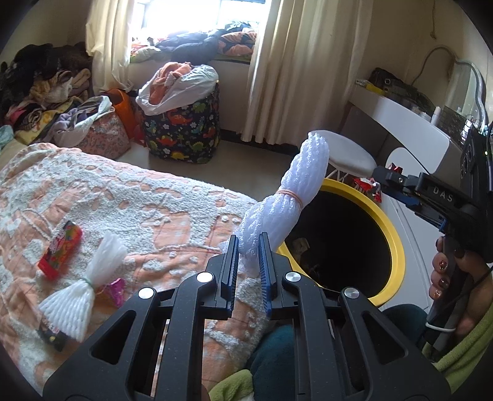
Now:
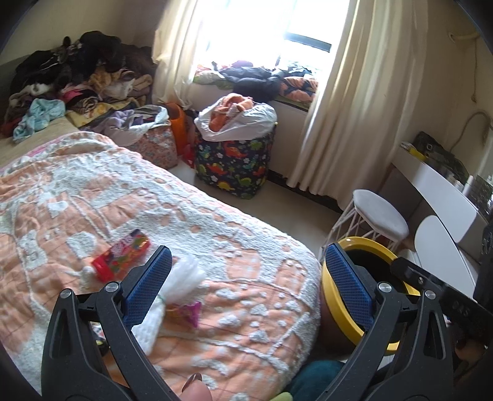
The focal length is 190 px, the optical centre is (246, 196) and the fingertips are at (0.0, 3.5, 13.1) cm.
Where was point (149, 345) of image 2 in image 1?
[79, 331]
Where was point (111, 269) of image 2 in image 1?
[52, 266]
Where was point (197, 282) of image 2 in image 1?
[118, 258]
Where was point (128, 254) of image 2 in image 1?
[62, 247]
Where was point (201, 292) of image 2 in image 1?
[129, 269]
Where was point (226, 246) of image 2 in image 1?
[153, 215]
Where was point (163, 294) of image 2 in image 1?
[89, 277]
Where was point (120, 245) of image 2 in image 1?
[55, 240]
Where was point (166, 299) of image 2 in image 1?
[93, 282]
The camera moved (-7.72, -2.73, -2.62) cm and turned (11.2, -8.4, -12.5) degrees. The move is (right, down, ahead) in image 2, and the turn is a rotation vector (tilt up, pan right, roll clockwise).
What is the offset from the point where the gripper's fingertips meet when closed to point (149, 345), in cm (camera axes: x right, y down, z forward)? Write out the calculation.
In image 1: (79, 331)
Lens distortion: too large to triangulate
Depth by eye ≈ 12.2 cm
Right of the camera ≈ -9.4 cm
Down from the camera ≈ 14.4 cm
Offset = (right, down, depth) - fingertips = (-9.4, 14.4, 12.2) - (0.0, 3.5, 13.1) = (-9.4, 10.9, -0.9) cm
If I closed now, would that point be between the fingertips? no
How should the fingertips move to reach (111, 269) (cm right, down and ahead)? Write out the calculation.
In image 1: (52, 266)
Lens distortion: too large to triangulate
Depth by eye ≈ 17.6 cm
Right of the camera ≈ -16.4 cm
Down from the camera ≈ 9.0 cm
Offset = (right, down, depth) - fingertips = (-16.4, 9.0, 17.6) - (0.0, 3.5, 13.1) = (-16.4, 5.5, 4.5) cm
If I closed now, would that point be between the fingertips? no
